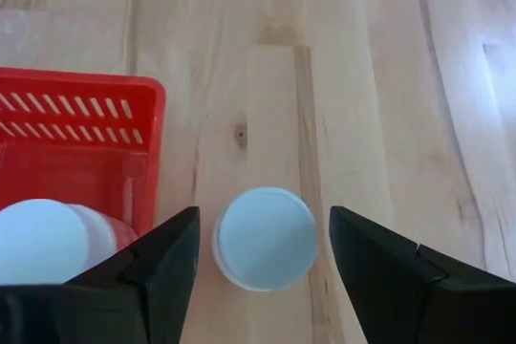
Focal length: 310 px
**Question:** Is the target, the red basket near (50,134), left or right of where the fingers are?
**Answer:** Left.

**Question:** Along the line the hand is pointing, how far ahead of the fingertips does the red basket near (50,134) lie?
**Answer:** 7.2 centimeters.

